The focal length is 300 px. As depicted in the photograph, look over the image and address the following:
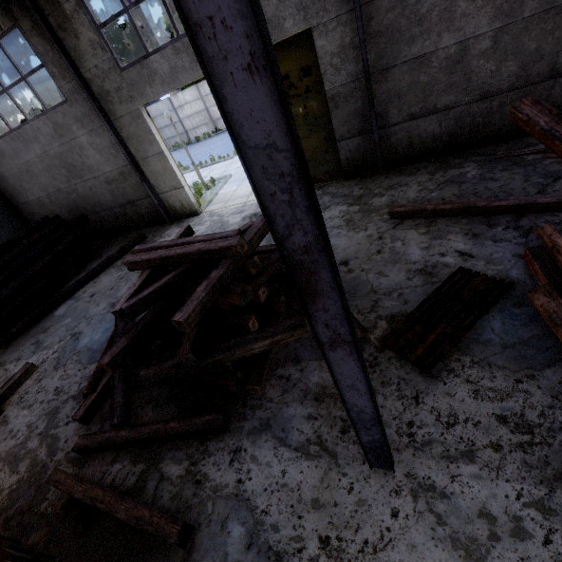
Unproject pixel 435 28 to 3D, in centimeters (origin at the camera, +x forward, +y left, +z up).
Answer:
(683, -339, 554)

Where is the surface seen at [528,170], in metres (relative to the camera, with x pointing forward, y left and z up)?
(6.69, -5.33, 2.38)

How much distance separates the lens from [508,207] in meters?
5.74

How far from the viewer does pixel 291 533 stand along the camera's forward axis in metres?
3.20

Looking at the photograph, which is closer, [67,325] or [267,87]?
[267,87]

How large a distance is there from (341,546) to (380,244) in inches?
201

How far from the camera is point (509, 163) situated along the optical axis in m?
7.13

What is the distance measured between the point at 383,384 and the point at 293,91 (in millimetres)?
7962

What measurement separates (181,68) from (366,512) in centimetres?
1052

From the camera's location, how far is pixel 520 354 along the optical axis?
382 centimetres

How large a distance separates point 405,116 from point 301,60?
3.06 metres

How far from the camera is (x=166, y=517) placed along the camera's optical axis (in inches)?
137

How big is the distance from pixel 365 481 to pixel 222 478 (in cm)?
179

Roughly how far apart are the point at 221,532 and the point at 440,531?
7.56 feet

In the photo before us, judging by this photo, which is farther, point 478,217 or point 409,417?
point 478,217

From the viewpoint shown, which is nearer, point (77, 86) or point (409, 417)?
point (409, 417)

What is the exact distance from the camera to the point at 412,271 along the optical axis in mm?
5557

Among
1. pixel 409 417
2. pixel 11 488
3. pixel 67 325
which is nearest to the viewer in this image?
pixel 409 417

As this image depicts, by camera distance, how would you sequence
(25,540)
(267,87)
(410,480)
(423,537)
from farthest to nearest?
(25,540)
(410,480)
(423,537)
(267,87)

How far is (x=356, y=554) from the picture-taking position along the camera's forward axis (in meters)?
2.90

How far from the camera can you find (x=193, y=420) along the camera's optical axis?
14.5 ft

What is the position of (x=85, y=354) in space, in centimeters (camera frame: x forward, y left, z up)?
(712, 464, -175)

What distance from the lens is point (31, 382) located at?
23.0 ft
